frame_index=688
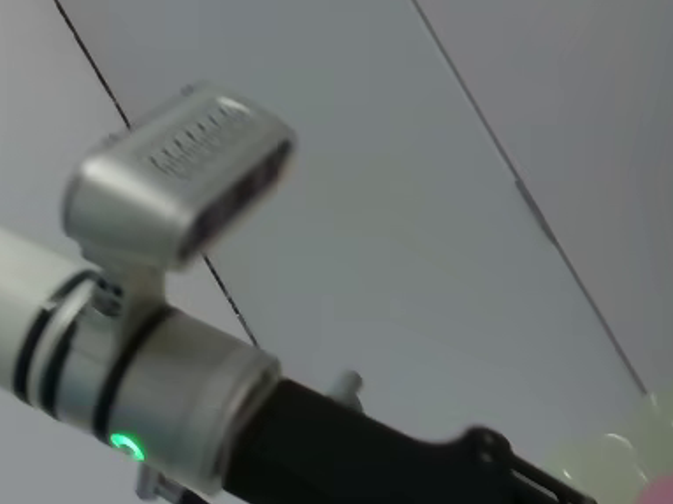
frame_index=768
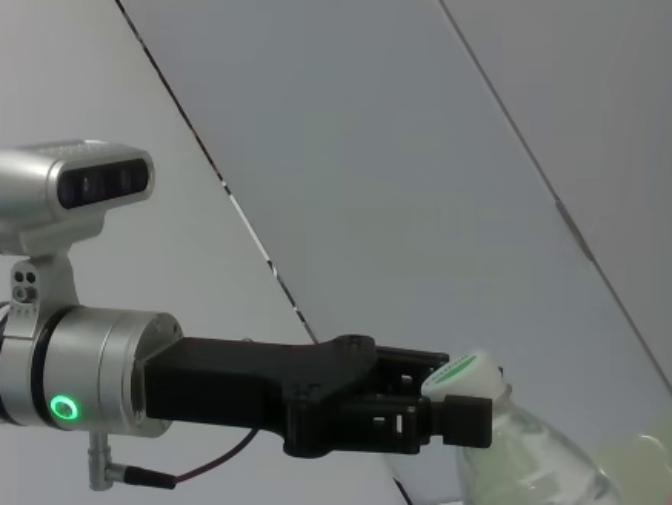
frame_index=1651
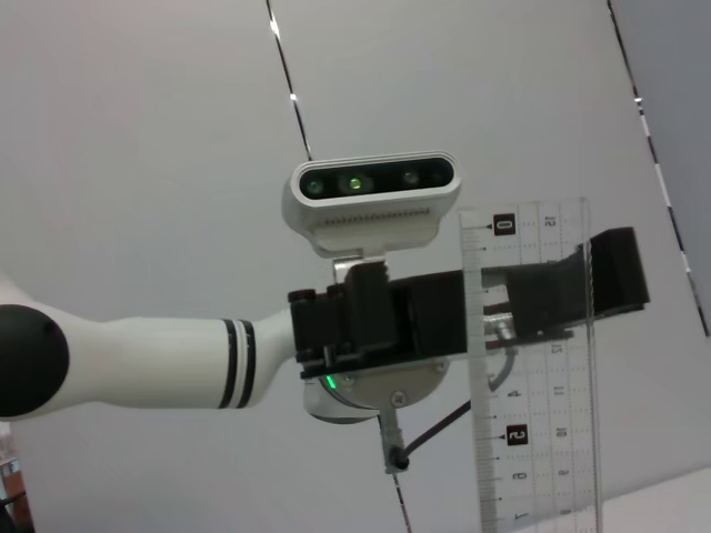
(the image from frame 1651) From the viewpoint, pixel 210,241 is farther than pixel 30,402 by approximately 37 centimetres.
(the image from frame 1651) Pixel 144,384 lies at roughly 42 centimetres from the camera.
